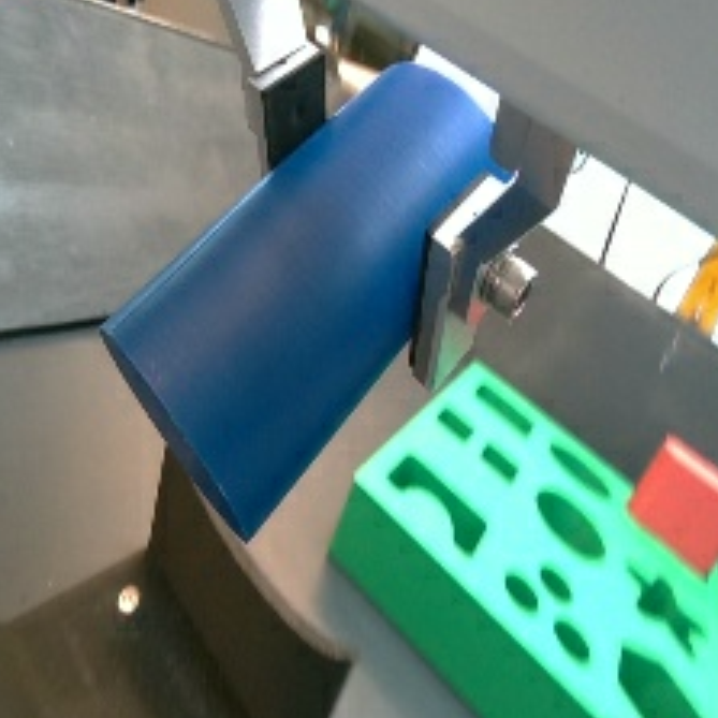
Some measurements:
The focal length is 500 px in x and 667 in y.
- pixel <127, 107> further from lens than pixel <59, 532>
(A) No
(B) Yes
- (B) Yes
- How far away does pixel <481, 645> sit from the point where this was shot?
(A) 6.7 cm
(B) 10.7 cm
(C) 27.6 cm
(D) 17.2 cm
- (C) 27.6 cm
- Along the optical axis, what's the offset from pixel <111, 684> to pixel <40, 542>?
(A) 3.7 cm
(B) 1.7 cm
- (A) 3.7 cm
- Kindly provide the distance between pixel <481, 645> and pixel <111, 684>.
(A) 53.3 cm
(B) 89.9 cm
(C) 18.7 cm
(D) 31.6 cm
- (C) 18.7 cm
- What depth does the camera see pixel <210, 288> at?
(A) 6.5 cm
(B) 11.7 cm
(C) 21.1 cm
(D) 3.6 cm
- (B) 11.7 cm
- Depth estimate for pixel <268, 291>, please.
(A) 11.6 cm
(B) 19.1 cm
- (A) 11.6 cm
